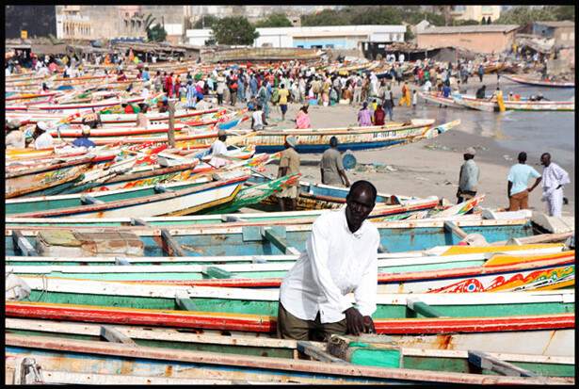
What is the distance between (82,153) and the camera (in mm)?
12688

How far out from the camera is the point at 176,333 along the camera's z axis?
17.8 ft

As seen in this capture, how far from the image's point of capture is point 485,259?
8008mm

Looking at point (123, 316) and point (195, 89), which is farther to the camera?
point (195, 89)

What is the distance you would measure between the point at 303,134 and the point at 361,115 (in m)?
2.74

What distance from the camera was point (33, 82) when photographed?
35.5m

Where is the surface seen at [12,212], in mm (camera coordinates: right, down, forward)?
(-4210, 272, 10672)

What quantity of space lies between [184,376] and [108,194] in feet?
23.3

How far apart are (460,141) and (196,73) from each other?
863 inches

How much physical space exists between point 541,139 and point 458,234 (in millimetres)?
18326

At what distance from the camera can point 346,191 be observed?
12.5 m

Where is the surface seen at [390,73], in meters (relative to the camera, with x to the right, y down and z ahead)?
(7.68, -9.19, 53.50)

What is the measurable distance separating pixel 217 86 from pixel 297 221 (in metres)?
24.9

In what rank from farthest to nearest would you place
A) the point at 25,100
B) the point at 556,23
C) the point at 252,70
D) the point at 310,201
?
the point at 556,23 > the point at 252,70 > the point at 25,100 > the point at 310,201

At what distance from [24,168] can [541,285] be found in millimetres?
8427

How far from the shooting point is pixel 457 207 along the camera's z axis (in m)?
11.0

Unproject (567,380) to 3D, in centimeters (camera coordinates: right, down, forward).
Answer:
(190, 127, 480)

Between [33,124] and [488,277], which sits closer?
[488,277]

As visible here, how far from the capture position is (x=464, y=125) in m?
29.4

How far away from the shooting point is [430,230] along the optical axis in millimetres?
9578

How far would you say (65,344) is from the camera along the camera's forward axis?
487 centimetres

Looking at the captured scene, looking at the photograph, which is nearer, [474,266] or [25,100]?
[474,266]

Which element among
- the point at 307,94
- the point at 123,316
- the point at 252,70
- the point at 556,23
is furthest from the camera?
the point at 556,23
